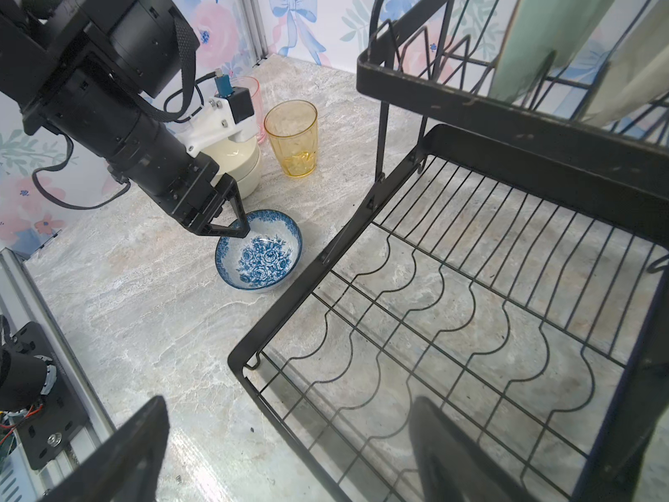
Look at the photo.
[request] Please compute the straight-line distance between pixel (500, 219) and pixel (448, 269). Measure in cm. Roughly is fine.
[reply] 10 centimeters.
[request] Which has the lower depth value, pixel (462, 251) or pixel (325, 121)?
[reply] Pixel (462, 251).
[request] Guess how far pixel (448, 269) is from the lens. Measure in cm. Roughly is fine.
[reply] 38 centimeters.
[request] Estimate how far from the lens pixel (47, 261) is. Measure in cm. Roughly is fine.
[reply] 43 centimeters.
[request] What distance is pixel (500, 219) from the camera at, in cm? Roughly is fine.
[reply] 40 centimeters.
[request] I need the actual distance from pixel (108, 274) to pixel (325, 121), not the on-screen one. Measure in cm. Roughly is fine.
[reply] 47 centimeters.
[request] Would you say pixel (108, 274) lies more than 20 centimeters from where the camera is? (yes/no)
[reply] Yes.
